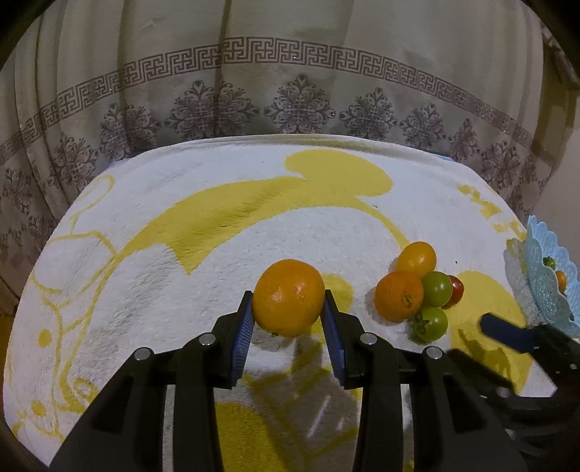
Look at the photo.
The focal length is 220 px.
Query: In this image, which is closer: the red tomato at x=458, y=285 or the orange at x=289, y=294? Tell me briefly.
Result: The orange, by the look of it.
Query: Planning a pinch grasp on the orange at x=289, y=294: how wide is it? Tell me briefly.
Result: I'd say 1.4 inches.
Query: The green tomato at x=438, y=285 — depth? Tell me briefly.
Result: About 5.4 inches from the camera.
